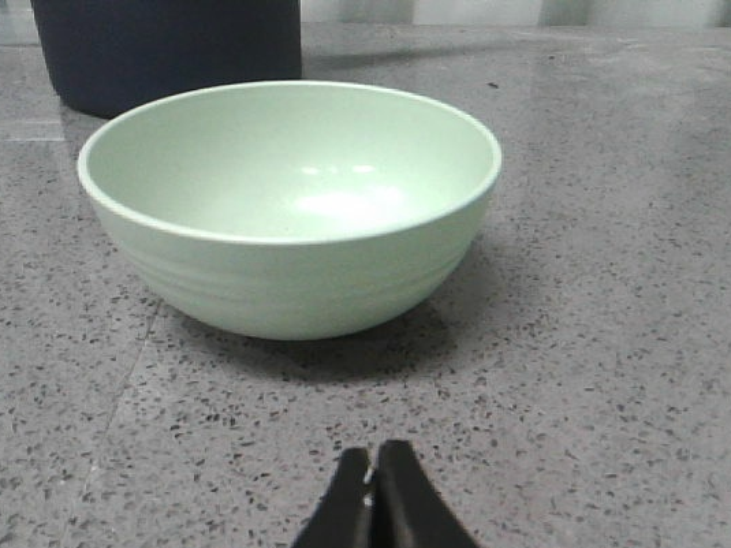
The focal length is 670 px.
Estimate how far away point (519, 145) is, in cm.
38.4
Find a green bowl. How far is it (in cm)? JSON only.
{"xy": [288, 211], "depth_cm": 28.4}
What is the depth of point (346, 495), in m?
0.093
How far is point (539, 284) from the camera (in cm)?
26.1
